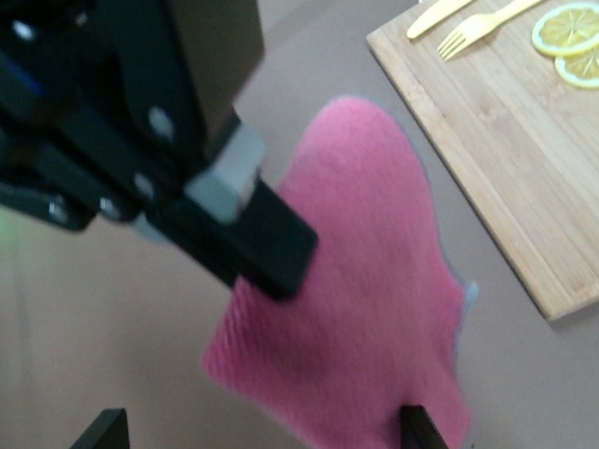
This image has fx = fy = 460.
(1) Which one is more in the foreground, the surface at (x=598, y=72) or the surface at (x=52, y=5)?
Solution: the surface at (x=52, y=5)
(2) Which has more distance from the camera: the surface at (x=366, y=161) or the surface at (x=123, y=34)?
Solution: the surface at (x=366, y=161)
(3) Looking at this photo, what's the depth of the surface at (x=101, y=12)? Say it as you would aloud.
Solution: eight centimetres
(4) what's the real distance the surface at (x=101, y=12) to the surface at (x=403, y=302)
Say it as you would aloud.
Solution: twelve centimetres
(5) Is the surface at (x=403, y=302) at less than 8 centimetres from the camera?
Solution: no
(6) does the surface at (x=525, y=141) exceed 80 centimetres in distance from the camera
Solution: no
